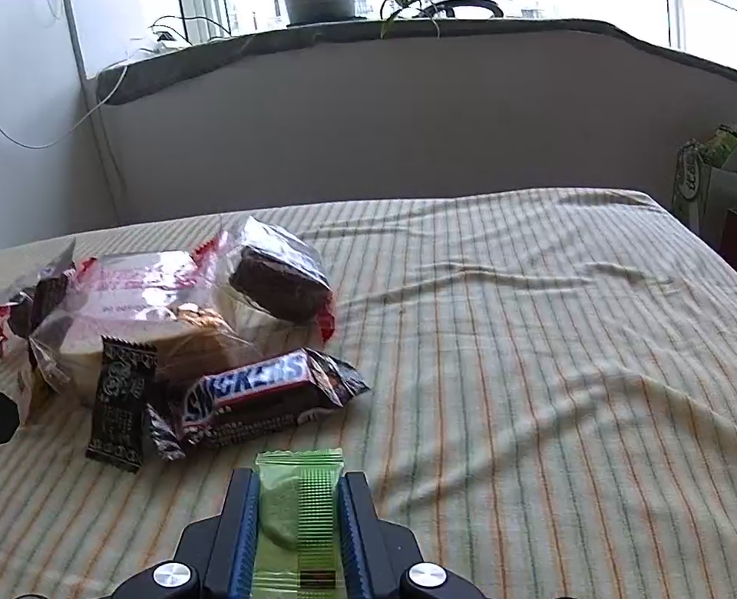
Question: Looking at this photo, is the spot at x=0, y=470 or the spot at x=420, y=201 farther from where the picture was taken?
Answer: the spot at x=420, y=201

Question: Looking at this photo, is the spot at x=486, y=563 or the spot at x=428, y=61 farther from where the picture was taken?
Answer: the spot at x=428, y=61

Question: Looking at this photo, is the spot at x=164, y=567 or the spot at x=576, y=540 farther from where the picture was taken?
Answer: the spot at x=576, y=540

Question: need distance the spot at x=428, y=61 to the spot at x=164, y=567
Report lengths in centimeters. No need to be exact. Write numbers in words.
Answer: seventy-seven centimetres

